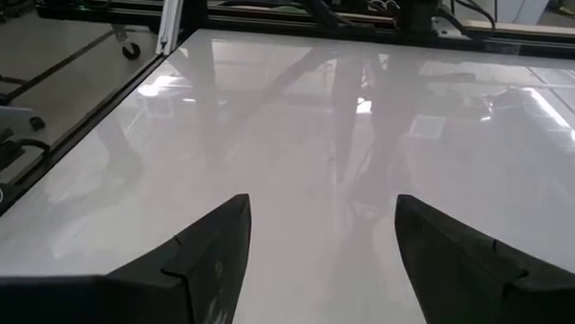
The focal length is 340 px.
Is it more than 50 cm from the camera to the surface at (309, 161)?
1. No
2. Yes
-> 1.
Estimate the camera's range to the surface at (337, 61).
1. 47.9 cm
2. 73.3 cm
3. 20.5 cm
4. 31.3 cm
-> 1.
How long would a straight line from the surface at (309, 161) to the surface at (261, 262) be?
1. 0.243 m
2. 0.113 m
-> 2.
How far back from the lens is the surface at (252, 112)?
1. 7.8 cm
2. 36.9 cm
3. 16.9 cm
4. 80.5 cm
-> 2.
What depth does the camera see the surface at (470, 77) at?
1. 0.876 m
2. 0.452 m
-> 2.
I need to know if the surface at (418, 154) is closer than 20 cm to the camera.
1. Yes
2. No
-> 2.
